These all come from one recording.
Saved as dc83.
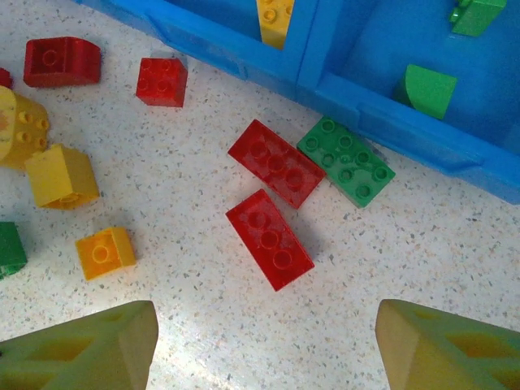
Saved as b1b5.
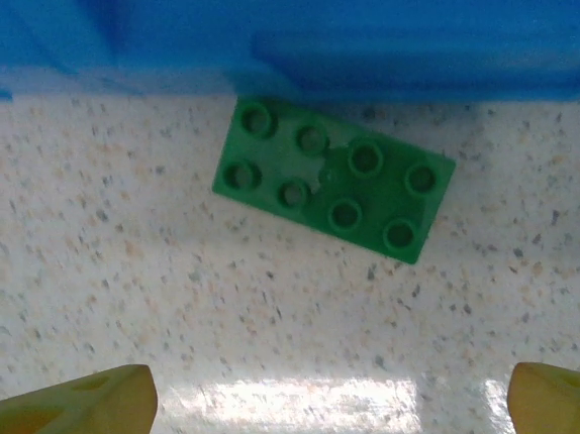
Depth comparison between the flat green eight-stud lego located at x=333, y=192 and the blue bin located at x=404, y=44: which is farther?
flat green eight-stud lego

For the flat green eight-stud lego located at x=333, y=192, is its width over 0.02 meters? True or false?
True

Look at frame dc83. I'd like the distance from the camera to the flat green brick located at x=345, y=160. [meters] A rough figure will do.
0.22

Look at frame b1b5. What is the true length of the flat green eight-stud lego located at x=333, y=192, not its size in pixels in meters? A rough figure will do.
0.06

